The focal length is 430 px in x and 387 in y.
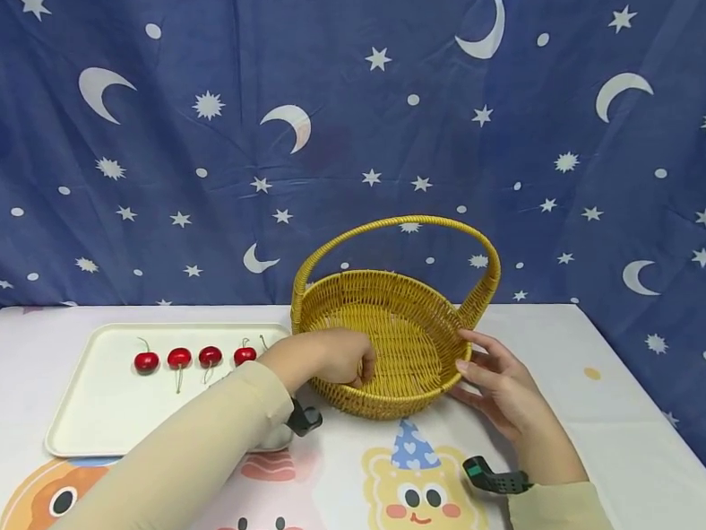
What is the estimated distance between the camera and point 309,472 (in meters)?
0.523

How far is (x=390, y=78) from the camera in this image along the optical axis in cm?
49.0

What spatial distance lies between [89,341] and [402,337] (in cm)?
47.3

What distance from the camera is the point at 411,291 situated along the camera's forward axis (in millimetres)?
717

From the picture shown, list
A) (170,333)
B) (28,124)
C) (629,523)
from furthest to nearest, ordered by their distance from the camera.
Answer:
(170,333)
(629,523)
(28,124)

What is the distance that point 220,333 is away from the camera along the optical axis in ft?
2.077

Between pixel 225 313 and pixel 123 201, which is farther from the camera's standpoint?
pixel 225 313

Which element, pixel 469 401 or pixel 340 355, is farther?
pixel 469 401

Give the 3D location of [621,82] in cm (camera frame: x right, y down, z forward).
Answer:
(32.9, -25.0, 55.9)

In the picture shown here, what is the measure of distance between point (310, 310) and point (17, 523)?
443 mm

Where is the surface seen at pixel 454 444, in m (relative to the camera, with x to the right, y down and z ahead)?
(0.130, 0.261, 0.583)

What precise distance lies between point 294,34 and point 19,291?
22.69 inches

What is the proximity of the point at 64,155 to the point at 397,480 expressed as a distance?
0.592 meters

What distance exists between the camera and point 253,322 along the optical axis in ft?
2.188

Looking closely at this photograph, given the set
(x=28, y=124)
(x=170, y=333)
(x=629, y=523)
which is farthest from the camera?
(x=170, y=333)

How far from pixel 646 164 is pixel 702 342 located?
280mm

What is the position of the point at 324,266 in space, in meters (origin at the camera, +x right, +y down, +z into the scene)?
(-0.046, 0.003, 0.685)

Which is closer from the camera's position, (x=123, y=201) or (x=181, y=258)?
(x=123, y=201)

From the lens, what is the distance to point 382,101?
0.509 m

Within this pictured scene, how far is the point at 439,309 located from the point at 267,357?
0.330 m

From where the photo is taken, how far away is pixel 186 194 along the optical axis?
1.763ft

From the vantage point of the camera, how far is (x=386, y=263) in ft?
2.306

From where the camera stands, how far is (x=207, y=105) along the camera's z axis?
45.5 cm
